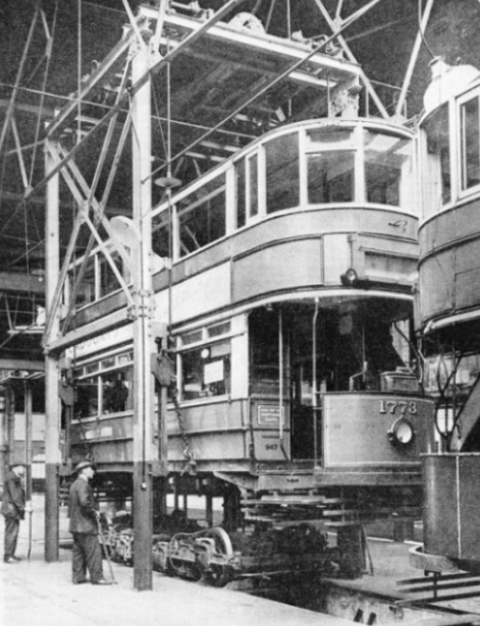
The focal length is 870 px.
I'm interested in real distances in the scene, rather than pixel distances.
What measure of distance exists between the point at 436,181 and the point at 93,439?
9508mm

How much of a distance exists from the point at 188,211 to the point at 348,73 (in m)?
3.11

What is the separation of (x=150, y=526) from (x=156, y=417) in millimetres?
3375

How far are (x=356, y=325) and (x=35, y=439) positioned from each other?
2056 cm

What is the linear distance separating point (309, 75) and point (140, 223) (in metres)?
4.02

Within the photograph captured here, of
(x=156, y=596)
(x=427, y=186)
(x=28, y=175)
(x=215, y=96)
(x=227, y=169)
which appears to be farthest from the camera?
(x=28, y=175)

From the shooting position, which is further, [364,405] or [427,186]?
[364,405]

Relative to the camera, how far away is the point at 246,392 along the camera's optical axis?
10.7m

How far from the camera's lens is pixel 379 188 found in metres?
11.0

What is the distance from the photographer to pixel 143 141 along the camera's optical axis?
427 inches

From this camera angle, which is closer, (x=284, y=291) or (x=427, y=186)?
(x=427, y=186)

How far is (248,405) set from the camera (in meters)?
10.6

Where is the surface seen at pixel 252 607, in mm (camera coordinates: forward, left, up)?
(8885, -125, -3013)

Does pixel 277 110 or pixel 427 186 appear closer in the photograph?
pixel 427 186

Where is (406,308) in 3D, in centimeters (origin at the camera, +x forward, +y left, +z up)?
(1089, -208, 5)

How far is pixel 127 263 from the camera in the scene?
35.3 feet

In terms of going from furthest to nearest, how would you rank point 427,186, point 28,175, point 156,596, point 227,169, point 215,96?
point 28,175
point 215,96
point 227,169
point 156,596
point 427,186

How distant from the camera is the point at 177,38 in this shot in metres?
11.8

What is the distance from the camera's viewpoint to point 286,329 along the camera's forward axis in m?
10.9

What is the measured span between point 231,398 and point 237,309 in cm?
112

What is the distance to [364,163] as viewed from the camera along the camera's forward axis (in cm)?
1062

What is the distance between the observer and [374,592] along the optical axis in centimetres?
1091

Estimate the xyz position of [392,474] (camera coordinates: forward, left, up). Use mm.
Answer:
(10015, -1763, -1869)
